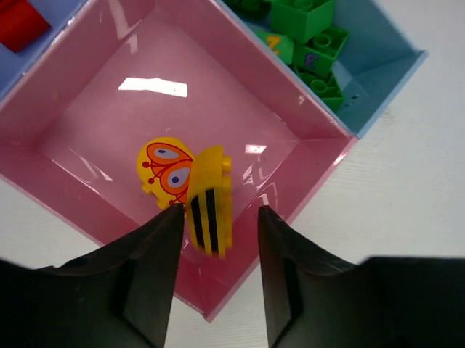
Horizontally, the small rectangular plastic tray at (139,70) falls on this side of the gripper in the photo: left
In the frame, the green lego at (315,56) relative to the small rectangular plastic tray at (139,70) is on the right.
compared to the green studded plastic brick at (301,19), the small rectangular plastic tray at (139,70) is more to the left in this shot.
